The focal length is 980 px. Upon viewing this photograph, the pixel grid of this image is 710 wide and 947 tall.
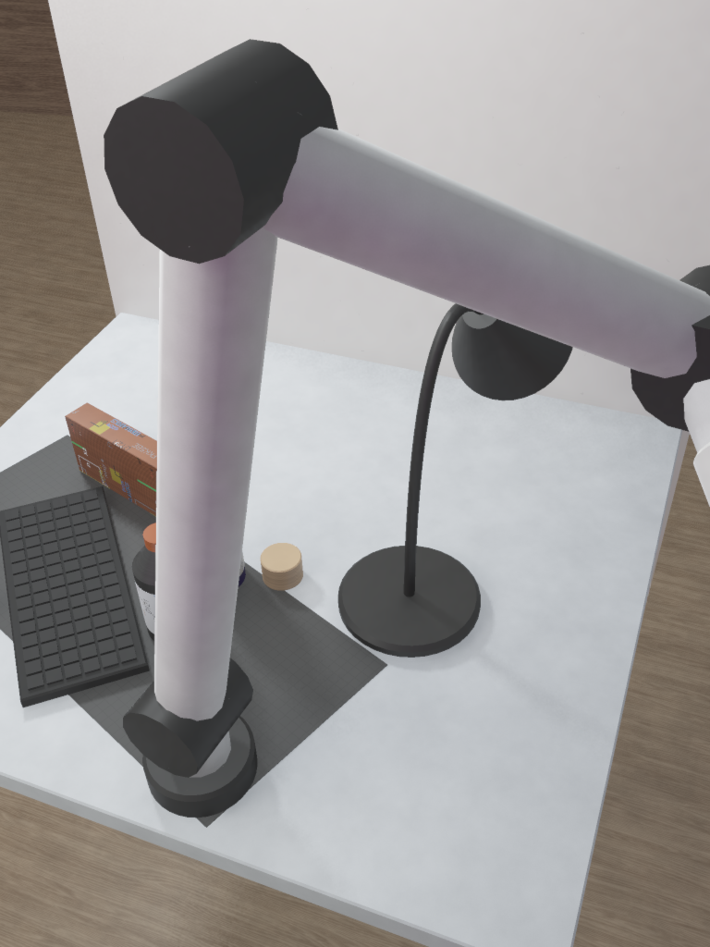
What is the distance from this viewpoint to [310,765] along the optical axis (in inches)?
36.83

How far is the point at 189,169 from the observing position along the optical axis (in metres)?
0.442

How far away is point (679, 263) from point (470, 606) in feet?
1.625

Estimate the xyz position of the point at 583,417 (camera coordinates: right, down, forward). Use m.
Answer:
(0.313, -0.076, 1.333)

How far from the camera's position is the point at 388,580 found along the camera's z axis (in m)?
1.090

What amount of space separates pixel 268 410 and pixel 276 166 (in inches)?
36.03

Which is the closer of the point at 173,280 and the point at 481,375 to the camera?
the point at 173,280

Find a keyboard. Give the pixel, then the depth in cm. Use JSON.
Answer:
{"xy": [67, 597], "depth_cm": 108.6}

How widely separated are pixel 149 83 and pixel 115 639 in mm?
737

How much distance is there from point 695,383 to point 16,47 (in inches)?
186.82

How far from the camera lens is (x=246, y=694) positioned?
87.4 cm

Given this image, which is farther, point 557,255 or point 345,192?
point 557,255

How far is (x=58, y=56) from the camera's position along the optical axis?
14.899 feet

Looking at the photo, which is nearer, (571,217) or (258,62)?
(258,62)

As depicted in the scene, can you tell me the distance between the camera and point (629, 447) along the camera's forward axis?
1.283 metres

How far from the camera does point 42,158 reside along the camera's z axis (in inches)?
171.02

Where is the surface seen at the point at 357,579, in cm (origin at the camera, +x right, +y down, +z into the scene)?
(0.3, 11.9, 109.2)

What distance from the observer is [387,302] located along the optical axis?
137.2 centimetres
